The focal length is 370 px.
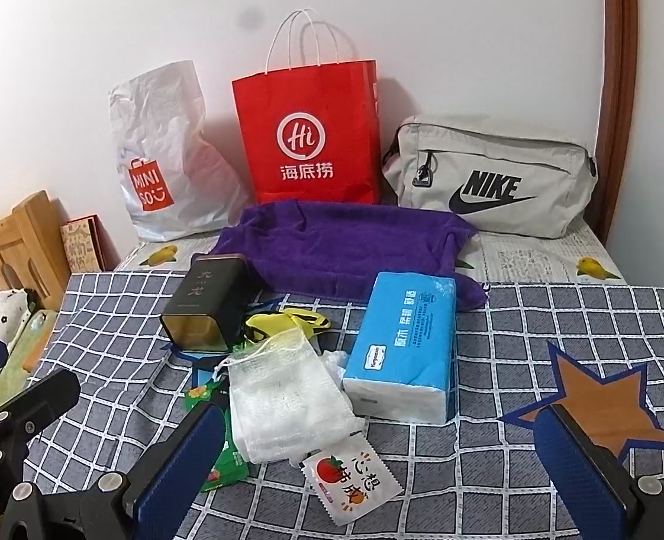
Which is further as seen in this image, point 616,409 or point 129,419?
point 129,419

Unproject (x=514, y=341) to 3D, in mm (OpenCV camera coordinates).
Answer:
(201, 77, 361)

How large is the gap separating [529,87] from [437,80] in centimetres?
18.8

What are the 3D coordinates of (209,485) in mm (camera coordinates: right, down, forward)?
(-115, 186, 270)

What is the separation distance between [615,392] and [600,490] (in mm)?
329

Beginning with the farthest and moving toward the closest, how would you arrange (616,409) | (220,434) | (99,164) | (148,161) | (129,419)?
(99,164) > (148,161) > (129,419) > (616,409) > (220,434)

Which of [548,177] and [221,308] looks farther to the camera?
[548,177]

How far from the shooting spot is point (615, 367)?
0.30 m

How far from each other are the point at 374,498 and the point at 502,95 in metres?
0.70

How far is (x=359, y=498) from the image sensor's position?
24.4cm

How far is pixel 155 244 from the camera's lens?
2.237 feet

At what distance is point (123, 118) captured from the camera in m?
0.51

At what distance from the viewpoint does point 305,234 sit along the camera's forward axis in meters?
0.60

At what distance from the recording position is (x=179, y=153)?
0.56 metres

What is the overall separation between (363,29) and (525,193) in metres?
0.42

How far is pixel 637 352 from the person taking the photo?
0.31 metres

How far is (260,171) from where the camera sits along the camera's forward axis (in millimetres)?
649

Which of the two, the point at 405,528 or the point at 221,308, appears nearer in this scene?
the point at 405,528

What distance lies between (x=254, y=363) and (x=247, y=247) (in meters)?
0.29

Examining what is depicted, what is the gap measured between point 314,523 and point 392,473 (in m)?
0.08

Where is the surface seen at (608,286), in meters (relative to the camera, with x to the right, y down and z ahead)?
(0.365, 0.015, 0.383)

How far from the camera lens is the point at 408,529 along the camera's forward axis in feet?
0.69

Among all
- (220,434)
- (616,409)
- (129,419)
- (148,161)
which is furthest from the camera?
(148,161)
